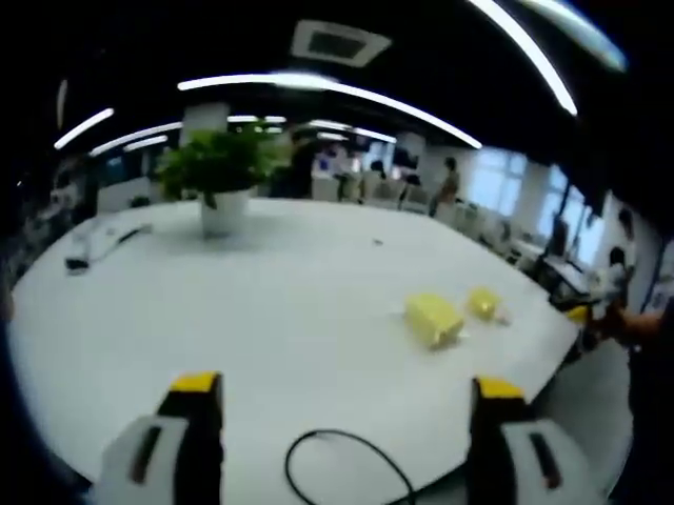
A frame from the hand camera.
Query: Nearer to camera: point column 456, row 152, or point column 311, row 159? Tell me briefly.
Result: point column 311, row 159
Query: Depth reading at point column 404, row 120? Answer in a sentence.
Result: It's roughly 4.40 meters from the lens.
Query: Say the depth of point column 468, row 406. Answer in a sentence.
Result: Its depth is about 0.21 meters.
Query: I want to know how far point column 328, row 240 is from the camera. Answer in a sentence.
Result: Its depth is about 0.62 meters.
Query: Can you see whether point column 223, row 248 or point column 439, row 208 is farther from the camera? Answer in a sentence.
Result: That's point column 439, row 208.
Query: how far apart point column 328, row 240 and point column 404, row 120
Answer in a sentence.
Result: That's roughly 5.51 meters.
